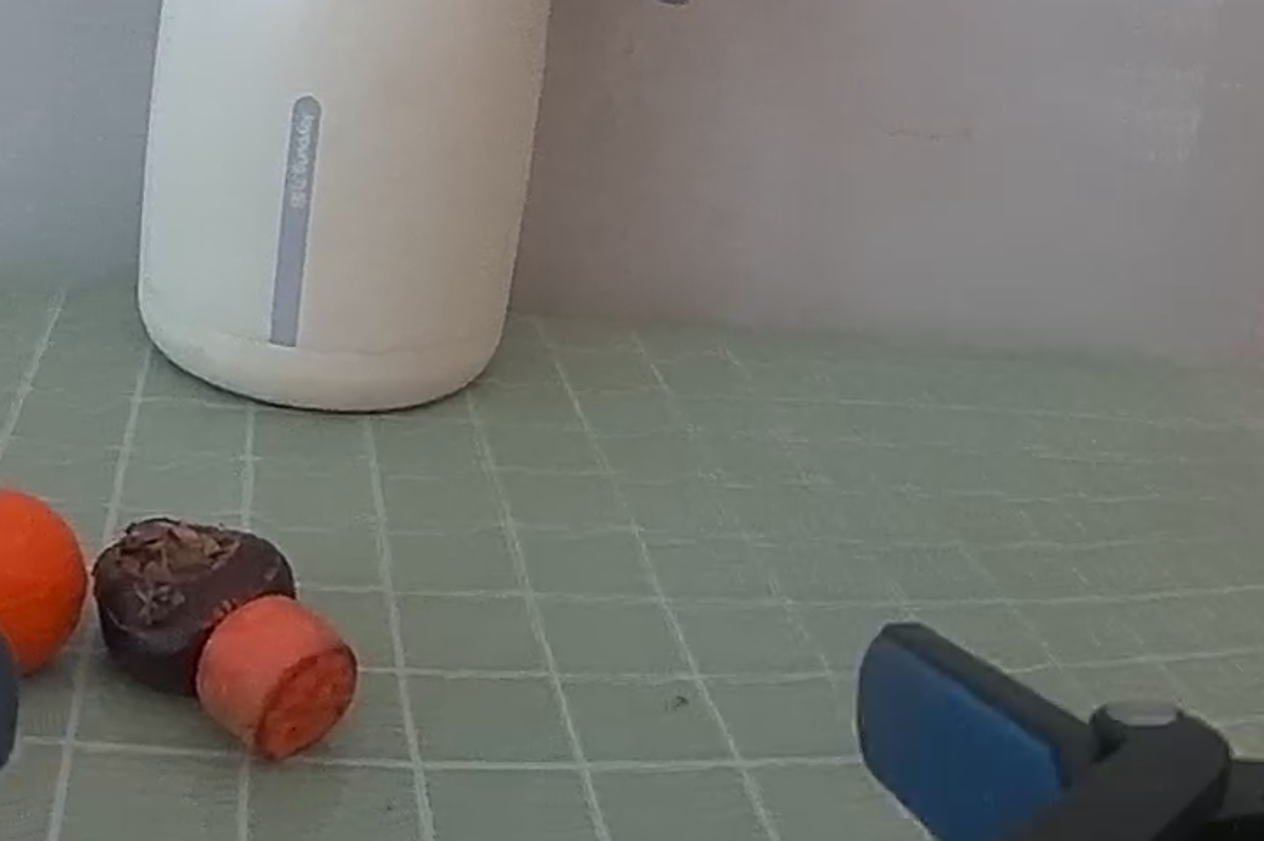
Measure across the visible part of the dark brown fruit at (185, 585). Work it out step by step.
Physical size ~ 4.0 cm
Opposite edges: (114, 658), (240, 530)
Size in pixels = sqrt((240 - 114)**2 + (658 - 530)**2) = 180 px
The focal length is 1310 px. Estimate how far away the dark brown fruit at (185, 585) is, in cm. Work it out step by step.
Depth = focal length * physical size / size in pixels = 1310 * 4.0 / 180 = 29.1 cm
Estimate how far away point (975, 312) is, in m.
0.567
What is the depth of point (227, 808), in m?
0.247
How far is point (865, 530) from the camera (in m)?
0.390
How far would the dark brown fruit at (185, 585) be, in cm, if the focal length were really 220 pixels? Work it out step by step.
Depth = focal length * physical size / size in pixels = 220 * 4.0 / 180 = 4.9 cm
